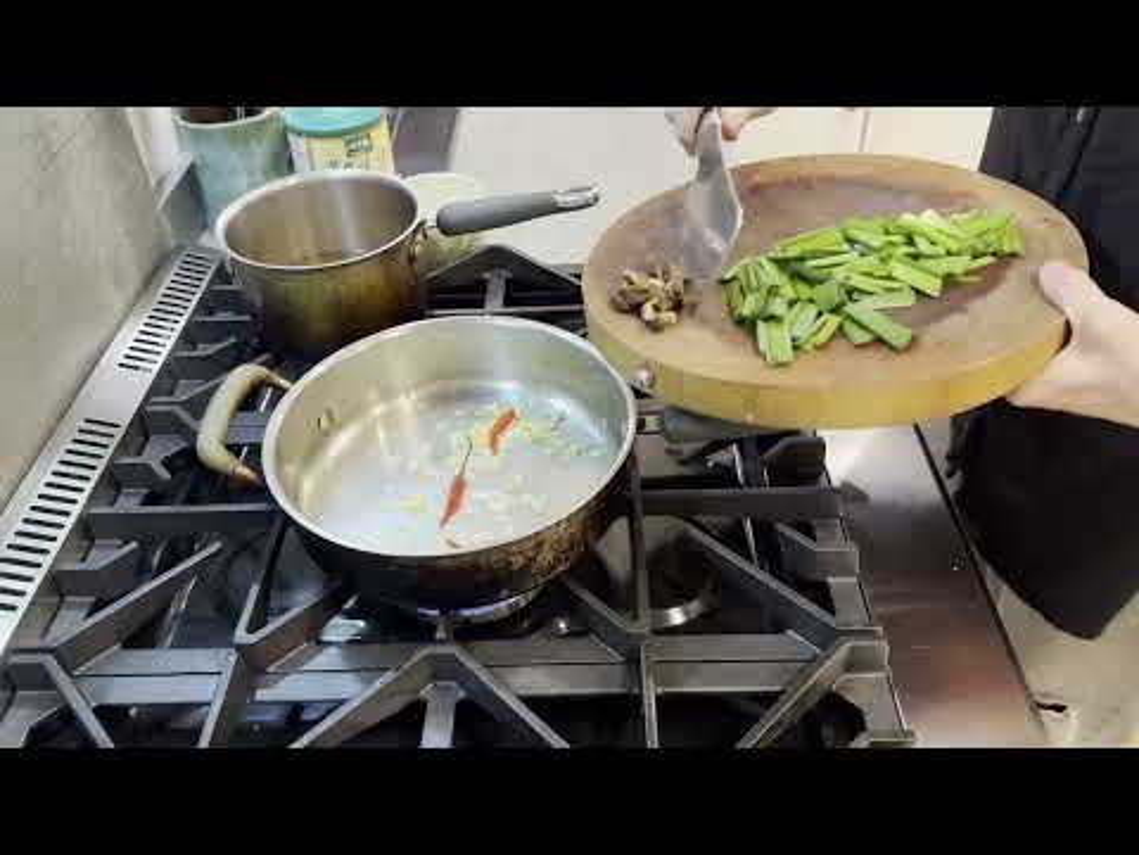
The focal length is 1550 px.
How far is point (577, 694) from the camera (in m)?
0.967
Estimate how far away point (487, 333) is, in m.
1.185
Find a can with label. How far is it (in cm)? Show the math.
Position in the image: (340, 138)
Edges: (288, 131), (390, 143)
Size in the image = √((390 - 288)² + (143 - 131)²) = 103 px
True size ≈ 8.9 cm
Distance from the camera = focal length · true size / size in the image = 1550 · 8.9 / 103 = 133.9 cm
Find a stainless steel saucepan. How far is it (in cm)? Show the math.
Position in the image: (430, 435)
Edges: (207, 464), (630, 450)
Size in the image = √((630 - 207)² + (464 - 450)²) = 423 px
True size ≈ 31.2 cm
Distance from the camera = focal length · true size / size in the image = 1550 · 31.2 / 423 = 114.3 cm
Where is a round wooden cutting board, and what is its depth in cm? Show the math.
Position in the image: (838, 374)
Edges: (587, 317), (1085, 269)
Size in the image = √((1085 - 587)² + (317 - 269)²) = 500 px
True size ≈ 34.2 cm
Distance from the camera = focal length · true size / size in the image = 1550 · 34.2 / 500 = 106.0 cm
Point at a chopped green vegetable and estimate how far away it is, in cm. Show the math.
Position in the image: (881, 326)
Edges: (843, 307), (910, 340)
Size in the image = √((910 - 843)² + (340 - 307)²) = 75 px
True size ≈ 5.0 cm
Distance from the camera = focal length · true size / size in the image = 1550 · 5.0 / 75 = 103.3 cm
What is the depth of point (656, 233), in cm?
118.2
